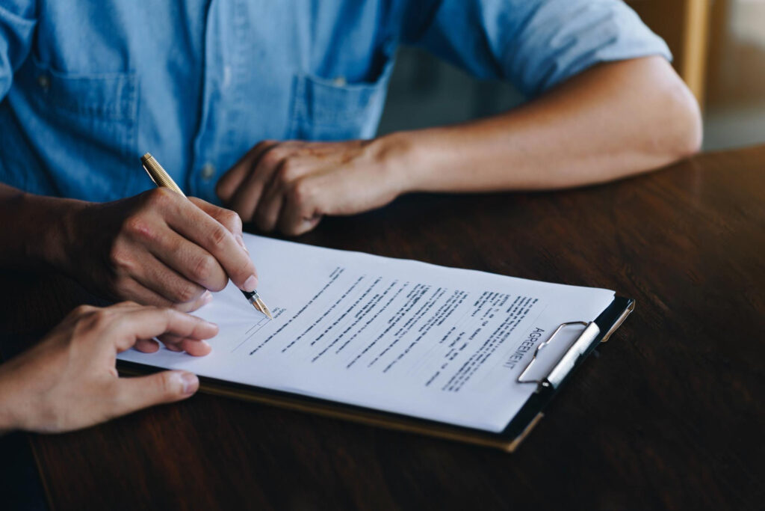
Distance of the metal clip on clipboard at (x=565, y=358) from the lens?
66.2 centimetres
Which is the more faraway one, the spot at pixel (x=94, y=189) or the white document at (x=382, y=334)?
the spot at pixel (x=94, y=189)
Is the gold pen at (x=171, y=185) nearer the camera than the clipboard at (x=435, y=426), or is it the reverse?
the clipboard
How far apart, point to point, are the white document at (x=382, y=334) and the clipboard at (x=435, y=426)?
9.6 centimetres
The spot at pixel (x=463, y=13) or the spot at pixel (x=422, y=212): which one is farther away from the camera?
the spot at pixel (x=463, y=13)
what is distance between the metal clip on clipboard at (x=565, y=358) and the gold pen at (x=171, y=185)
29.3 centimetres
